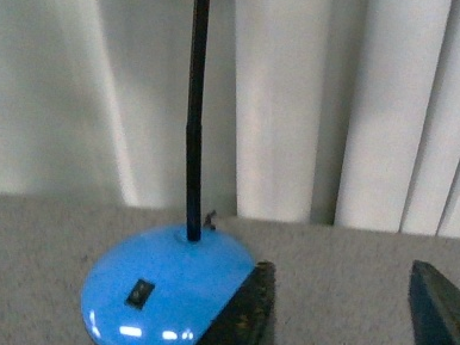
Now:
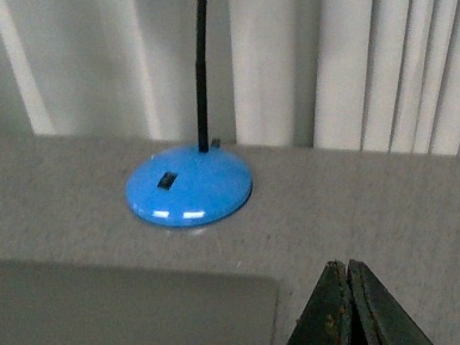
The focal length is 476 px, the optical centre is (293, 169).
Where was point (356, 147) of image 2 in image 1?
[395, 228]
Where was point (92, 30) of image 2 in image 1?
[48, 61]
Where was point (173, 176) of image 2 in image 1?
[149, 287]
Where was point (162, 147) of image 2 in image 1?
[138, 221]
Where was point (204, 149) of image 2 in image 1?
[194, 237]
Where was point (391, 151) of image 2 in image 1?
[439, 234]
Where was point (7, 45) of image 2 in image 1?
out of view
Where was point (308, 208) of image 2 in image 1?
[339, 331]
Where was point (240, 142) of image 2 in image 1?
[241, 215]
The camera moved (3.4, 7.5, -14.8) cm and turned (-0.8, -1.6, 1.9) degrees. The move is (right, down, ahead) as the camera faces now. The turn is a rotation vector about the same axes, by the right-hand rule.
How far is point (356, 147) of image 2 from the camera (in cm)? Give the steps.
In image 1: (395, 228)
Lens distortion: small
With the camera's turn undone = (395, 228) rotated by (0.8, 1.6, -1.9) degrees = (411, 218)
Shift in y = 218 - 147 = 71 px
Pixels from centre = 218 - 169 = 49 px
Depth = (focal length × move down - pixels from centre × move ahead) / shift = (476 × 7.5 - 49 × (-14.8)) / 71 = (3570 - (-725.2)) / 71 = 4295.2 / 71 = 60.5 cm
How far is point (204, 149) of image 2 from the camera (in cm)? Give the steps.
In image 1: (194, 237)
Lens distortion: small
With the camera's turn undone = (194, 237) rotated by (0.8, 1.6, -1.9) degrees = (210, 233)
Shift in y = 233 - 149 = 84 px
Pixels from centre = 233 - 169 = 64 px
Depth = (focal length × move down - pixels from centre × move ahead) / shift = (476 × 7.5 - 64 × (-14.8)) / 84 = (3570 - (-947.2)) / 84 = 4517.2 / 84 = 53.8 cm
